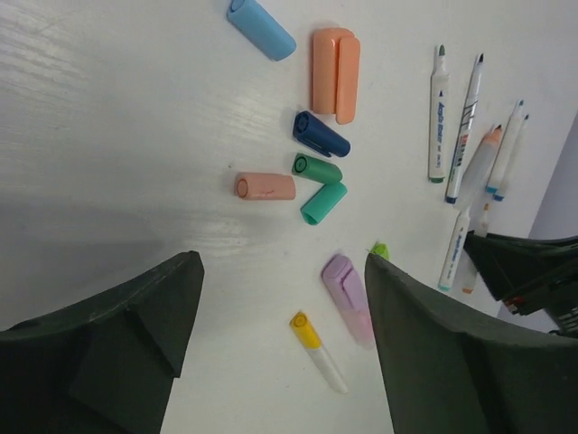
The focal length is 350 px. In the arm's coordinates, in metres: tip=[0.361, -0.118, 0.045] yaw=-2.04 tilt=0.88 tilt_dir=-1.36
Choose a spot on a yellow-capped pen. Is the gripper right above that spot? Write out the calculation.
Yellow-capped pen: at (302, 325)
Where the gripper would land: (230, 231)
Offset right in the picture: about 0.047 m
Offset up in the picture: about -0.081 m
Picture right, in the arm's axes = (cos(yaw), sin(yaw)) = (cos(-2.04), sin(-2.04)) = (-0.452, -0.892)
Picture up, in the arm's axes = (-sin(yaw), cos(yaw)) = (0.892, -0.452)
Move = offset right * picture right + offset up * picture up = 0.047 * (-0.452, -0.892) + (-0.081) * (0.892, -0.452) = (-0.093, -0.005) m
New position = tip + move = (0.361, -0.118) + (-0.093, -0.005) = (0.268, -0.123) m
Length of the move = sqrt((-0.093)^2 + (-0.005)^2) = 0.093 m
Lined up (within 0.02 m)? 0.093 >= 0.02, so no
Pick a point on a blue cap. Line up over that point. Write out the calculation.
Blue cap: at (310, 130)
Where the gripper would land: (230, 231)
Offset right in the picture: about 0.043 m
Offset up in the picture: about 0.046 m
Picture right, in the arm's axes = (cos(yaw), sin(yaw)) = (cos(-2.04), sin(-2.04)) = (-0.452, -0.892)
Picture up, in the arm's axes = (-sin(yaw), cos(yaw)) = (0.892, -0.452)
Move = offset right * picture right + offset up * picture up = 0.043 * (-0.452, -0.892) + 0.046 * (0.892, -0.452) = (0.022, -0.059) m
New position = tip + move = (0.361, -0.118) + (0.022, -0.059) = (0.383, -0.177) m
Length of the move = sqrt(0.022^2 + (-0.059)^2) = 0.063 m
Lined up before the move (within 0.02 m)? 0.063 >= 0.02, so no
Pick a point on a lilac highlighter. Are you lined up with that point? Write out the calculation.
Lilac highlighter: at (344, 284)
Where the gripper would land: (230, 231)
Offset right in the picture: about 0.076 m
Offset up in the picture: about -0.057 m
Picture right, in the arm's axes = (cos(yaw), sin(yaw)) = (cos(-2.04), sin(-2.04)) = (-0.452, -0.892)
Picture up, in the arm's axes = (-sin(yaw), cos(yaw)) = (0.892, -0.452)
Move = offset right * picture right + offset up * picture up = 0.076 * (-0.452, -0.892) + (-0.057) * (0.892, -0.452) = (-0.085, -0.042) m
New position = tip + move = (0.361, -0.118) + (-0.085, -0.042) = (0.276, -0.160) m
Length of the move = sqrt((-0.085)^2 + (-0.042)^2) = 0.095 m
Lined up (within 0.02 m)? 0.095 >= 0.02, so no
